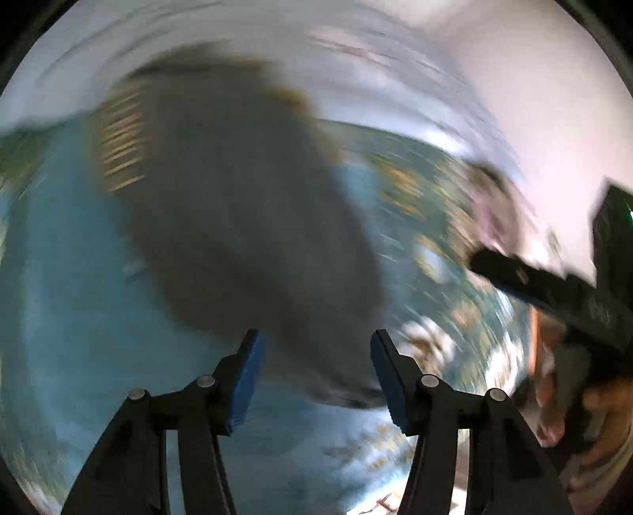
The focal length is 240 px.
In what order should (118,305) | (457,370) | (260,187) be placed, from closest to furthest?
(118,305), (260,187), (457,370)

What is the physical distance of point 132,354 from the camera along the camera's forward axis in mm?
207

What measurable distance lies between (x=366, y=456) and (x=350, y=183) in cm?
44.6

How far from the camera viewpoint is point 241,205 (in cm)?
27.5

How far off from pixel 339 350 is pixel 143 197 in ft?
1.039

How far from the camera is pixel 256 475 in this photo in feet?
0.780

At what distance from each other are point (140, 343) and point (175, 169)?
20.9 cm

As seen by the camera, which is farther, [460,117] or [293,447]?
[460,117]

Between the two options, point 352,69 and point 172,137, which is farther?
point 352,69

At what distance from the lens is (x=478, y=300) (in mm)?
490

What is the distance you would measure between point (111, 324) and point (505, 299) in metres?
0.890

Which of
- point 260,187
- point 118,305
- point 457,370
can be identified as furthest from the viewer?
point 457,370

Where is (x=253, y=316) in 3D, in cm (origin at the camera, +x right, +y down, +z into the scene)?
(-7.1, 5.0, 27.3)

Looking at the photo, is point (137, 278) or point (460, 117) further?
point (460, 117)

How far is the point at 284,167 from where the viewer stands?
0.988 ft

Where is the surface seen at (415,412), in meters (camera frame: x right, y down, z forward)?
(0.033, 0.046, 0.066)

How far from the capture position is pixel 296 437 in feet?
0.887

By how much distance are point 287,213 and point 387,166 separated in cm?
23.6

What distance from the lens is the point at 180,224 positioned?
24.5 cm

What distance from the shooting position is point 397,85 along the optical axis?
412 millimetres

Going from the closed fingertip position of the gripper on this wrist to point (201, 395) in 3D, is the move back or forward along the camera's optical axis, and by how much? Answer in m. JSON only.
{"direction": "back", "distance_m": 0.062}

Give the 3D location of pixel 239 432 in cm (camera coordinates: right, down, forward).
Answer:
(-9.2, 19.4, 24.2)

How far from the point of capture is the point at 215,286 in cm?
25.9

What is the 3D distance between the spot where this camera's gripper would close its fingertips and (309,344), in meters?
0.173

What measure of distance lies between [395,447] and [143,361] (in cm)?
41.4

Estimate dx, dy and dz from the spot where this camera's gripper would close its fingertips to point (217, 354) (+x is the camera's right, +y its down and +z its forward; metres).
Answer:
(-0.111, 0.057, 0.119)

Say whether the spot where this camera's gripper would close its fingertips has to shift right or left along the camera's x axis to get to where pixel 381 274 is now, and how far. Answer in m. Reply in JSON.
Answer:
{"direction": "right", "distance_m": 0.101}
